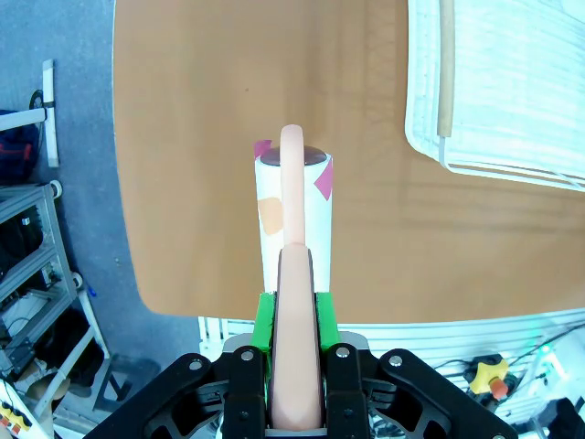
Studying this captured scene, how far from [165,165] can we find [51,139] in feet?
4.45

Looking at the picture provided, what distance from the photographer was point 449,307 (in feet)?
1.59

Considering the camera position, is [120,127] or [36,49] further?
[36,49]

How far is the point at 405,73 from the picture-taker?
368 mm

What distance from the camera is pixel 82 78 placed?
118.5 centimetres

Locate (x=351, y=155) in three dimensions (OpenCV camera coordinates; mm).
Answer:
(75, -88, 408)

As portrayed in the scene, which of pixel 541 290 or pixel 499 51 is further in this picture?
pixel 541 290

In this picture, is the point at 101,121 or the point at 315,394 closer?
the point at 315,394

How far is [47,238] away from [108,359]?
0.90m

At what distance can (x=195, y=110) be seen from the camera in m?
0.39

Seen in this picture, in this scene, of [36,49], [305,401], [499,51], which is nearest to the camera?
[305,401]

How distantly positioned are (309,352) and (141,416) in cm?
6.3

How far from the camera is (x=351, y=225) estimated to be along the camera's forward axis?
1.448 ft

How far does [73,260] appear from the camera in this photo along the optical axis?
4.984ft

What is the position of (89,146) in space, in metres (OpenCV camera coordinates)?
(-0.934, -0.358, 1.301)

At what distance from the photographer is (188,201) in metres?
0.44

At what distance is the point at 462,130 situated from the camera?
0.39m

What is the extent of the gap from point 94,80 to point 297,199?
1491mm

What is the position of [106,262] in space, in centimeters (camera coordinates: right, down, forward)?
(-95.0, 19.2, 151.1)

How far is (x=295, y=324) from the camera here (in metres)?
0.13

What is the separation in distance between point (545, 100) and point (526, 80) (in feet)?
0.14

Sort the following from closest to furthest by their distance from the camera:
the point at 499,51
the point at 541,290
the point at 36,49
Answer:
the point at 499,51, the point at 541,290, the point at 36,49

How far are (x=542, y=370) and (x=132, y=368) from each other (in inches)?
82.40
